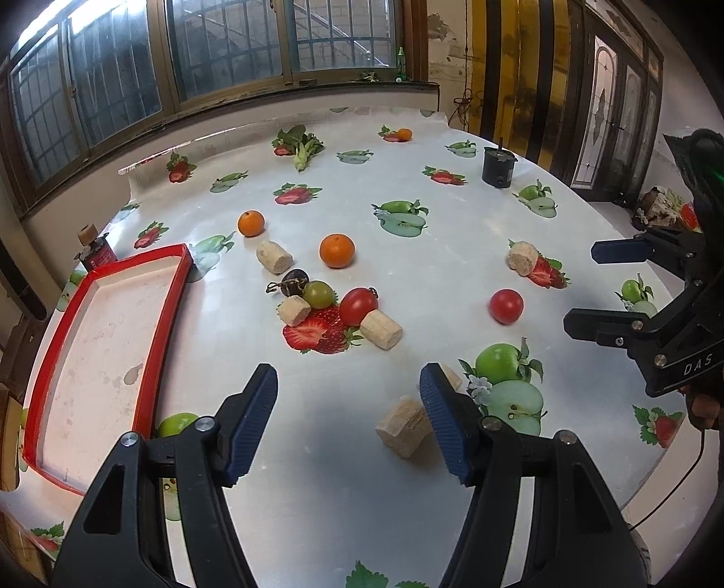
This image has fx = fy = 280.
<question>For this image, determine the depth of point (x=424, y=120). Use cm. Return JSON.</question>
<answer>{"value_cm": 65.3}</answer>
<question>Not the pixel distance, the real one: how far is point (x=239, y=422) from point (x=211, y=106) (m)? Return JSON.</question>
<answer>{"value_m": 1.491}</answer>
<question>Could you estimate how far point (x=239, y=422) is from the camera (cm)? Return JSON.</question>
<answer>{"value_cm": 7.6}</answer>
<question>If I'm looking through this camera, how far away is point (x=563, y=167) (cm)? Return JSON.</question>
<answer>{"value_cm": 156.4}</answer>
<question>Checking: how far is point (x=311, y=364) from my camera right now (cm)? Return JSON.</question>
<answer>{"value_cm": 21.8}</answer>
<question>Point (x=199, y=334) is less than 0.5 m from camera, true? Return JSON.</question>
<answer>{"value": true}</answer>
